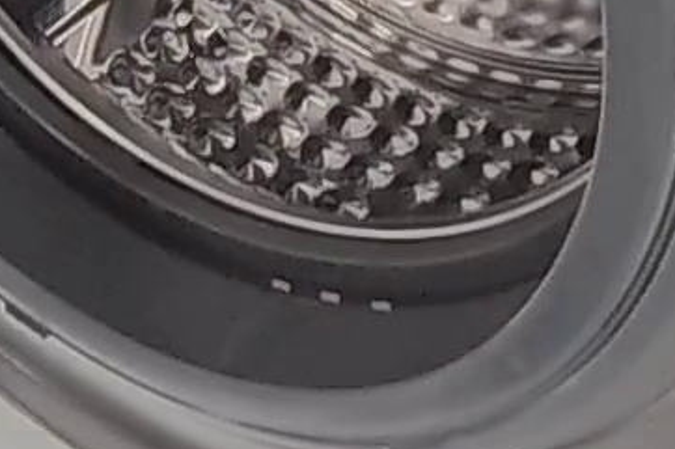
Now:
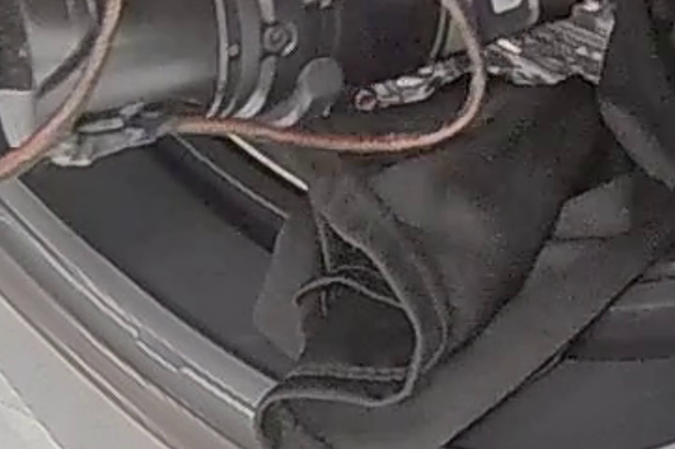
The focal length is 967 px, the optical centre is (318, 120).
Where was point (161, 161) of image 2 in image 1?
[27, 148]
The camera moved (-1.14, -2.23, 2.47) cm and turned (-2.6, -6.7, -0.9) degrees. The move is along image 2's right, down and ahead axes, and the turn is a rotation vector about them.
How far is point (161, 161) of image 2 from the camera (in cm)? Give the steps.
Same point in image 1: (27, 148)
Lens distortion: small
Corrected for the turn = (27, 148) rotated by (2.6, 6.7, 0.9) degrees = (147, 100)
Parallax in y = 100 - 161 = -61 px
Pixels from centre = 100 - 120 = -20 px
Depth = (focal length * move down - pixels from centre * move ahead) / parallax = (967 * (-2.23) - (-20) * 2.47) / (-61) = (-2156.41 - (-49.4)) / (-61) = -2107.01 / (-61) = 34.5 cm
